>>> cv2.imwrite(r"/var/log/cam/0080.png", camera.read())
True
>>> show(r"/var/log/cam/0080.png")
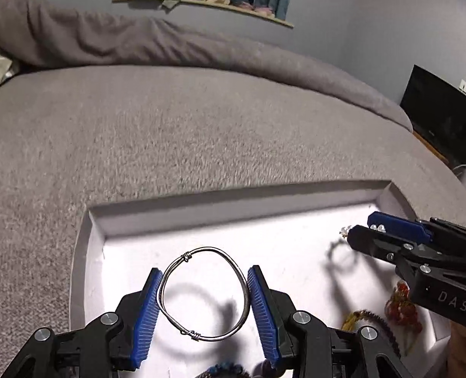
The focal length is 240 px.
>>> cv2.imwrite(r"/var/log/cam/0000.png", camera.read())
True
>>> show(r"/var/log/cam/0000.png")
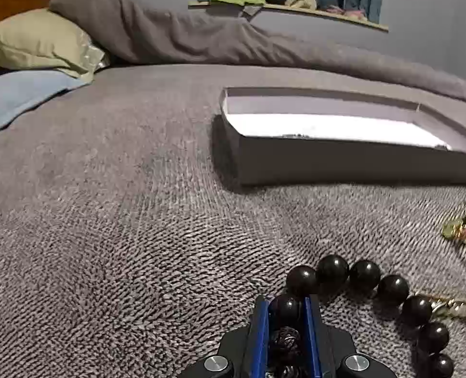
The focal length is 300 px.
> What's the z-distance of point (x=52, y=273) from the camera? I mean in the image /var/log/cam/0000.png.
4.7 inches.
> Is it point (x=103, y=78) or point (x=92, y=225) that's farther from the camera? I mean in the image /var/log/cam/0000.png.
Point (x=103, y=78).
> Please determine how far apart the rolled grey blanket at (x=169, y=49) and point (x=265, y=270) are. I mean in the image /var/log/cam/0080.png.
25.1 inches.
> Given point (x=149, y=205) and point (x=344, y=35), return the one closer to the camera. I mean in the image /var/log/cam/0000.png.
Point (x=149, y=205).
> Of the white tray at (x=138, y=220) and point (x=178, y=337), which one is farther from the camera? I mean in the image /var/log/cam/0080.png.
The white tray at (x=138, y=220).
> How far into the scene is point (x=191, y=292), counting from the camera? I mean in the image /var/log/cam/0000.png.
4.5 inches.
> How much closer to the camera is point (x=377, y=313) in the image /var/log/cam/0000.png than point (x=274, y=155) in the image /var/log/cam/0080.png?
7.4 inches.
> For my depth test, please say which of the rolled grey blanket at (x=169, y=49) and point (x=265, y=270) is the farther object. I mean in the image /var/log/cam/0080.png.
The rolled grey blanket at (x=169, y=49).
